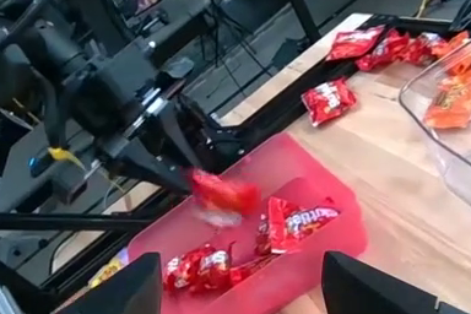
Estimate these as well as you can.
| width (the shiny red candy packet located at (329, 99)) | 6.5 cm |
| the shiny red candy packet located at (329, 99) camera depth | 58.0 cm |
